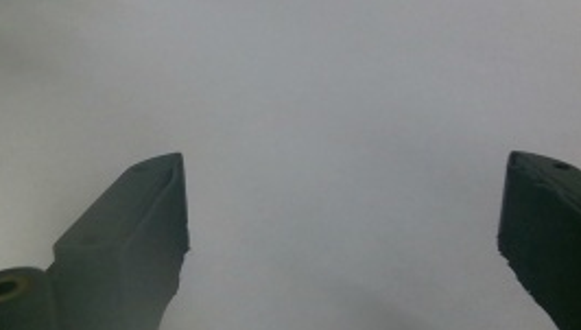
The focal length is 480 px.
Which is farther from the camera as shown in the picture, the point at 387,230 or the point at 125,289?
the point at 387,230

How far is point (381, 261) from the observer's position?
15.2 centimetres

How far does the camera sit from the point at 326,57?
0.22 metres

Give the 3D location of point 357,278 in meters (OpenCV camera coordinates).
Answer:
(0.021, 0.035, 0.149)

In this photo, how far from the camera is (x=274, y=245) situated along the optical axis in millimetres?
160

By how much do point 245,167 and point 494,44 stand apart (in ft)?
0.42

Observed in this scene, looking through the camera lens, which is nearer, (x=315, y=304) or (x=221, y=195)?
(x=315, y=304)

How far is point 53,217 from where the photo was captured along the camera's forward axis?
0.582 feet

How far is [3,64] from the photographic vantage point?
9.73 inches

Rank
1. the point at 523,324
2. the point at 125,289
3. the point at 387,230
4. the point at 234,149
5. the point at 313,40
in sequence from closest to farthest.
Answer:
the point at 125,289
the point at 523,324
the point at 387,230
the point at 234,149
the point at 313,40

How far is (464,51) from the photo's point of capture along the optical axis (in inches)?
8.41

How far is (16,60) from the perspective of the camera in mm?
248

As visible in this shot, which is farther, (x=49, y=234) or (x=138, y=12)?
(x=138, y=12)

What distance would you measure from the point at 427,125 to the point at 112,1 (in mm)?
201

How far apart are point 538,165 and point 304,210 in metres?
0.09

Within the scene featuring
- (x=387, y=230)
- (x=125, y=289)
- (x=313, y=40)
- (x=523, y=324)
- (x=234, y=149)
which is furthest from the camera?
(x=313, y=40)

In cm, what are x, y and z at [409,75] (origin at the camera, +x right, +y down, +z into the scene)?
(5.3, -4.0, 20.7)

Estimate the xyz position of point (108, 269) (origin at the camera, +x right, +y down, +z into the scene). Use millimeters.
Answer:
(-25, 14, 66)

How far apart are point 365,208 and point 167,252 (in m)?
0.09

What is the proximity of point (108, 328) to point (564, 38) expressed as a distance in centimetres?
22.5

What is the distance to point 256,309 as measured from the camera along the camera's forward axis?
0.479ft

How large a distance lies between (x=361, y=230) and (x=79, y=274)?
0.11m

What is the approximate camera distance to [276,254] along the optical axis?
6.19 inches
